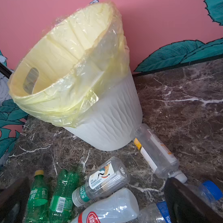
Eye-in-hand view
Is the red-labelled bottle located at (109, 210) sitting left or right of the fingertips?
Right

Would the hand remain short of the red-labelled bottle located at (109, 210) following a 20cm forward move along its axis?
No

